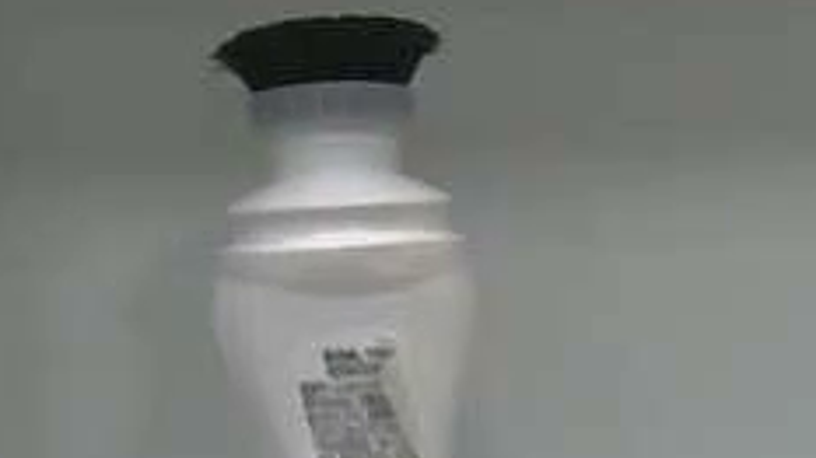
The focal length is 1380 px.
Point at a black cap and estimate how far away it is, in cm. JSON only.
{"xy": [327, 47], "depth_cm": 21.4}
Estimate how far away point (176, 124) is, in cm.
27.0
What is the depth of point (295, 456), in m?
0.216
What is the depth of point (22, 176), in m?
0.269
